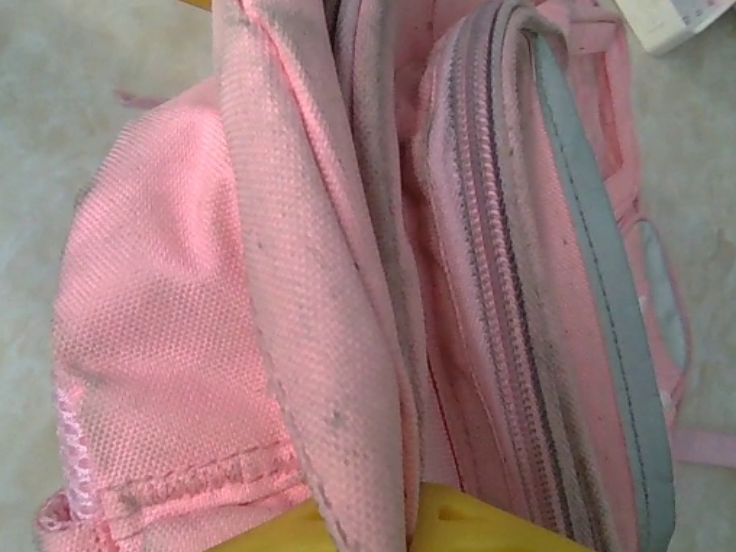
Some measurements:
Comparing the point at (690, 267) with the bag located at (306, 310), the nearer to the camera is the bag located at (306, 310).
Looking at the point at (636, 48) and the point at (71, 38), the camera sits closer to the point at (71, 38).
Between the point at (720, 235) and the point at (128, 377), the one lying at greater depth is the point at (720, 235).
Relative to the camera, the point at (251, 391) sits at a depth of 4.0 inches.
